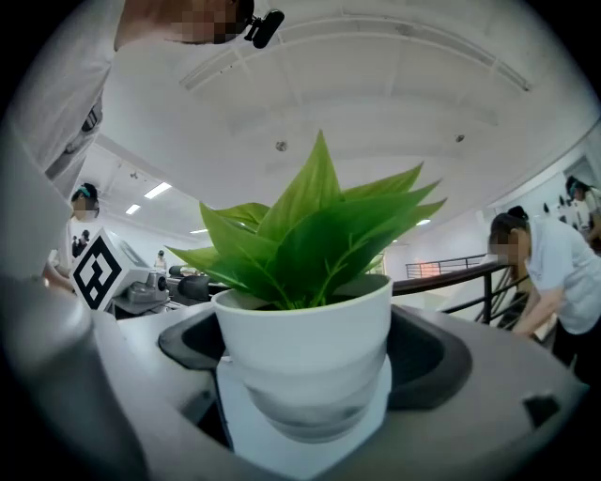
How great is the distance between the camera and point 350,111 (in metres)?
2.00

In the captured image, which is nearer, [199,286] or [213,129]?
[199,286]

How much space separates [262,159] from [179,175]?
2.08 meters

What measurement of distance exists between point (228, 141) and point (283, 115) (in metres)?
1.12

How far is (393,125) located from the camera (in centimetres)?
216.3

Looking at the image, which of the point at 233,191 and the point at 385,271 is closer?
the point at 233,191

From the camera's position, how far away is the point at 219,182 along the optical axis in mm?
2247

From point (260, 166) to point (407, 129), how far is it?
356.5 centimetres

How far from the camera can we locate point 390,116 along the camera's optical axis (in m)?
2.00

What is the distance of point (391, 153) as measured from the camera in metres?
2.93

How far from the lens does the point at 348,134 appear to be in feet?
8.35

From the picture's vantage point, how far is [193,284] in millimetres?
808

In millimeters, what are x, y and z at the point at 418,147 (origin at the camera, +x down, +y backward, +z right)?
(-2208, -2553, 2786)

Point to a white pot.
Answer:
(305, 343)

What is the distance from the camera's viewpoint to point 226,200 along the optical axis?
2.52m

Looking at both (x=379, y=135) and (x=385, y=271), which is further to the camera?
(x=385, y=271)

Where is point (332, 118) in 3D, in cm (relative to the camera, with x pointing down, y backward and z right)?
(-222.1, -217.7, 53.4)

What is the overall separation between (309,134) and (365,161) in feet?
5.53
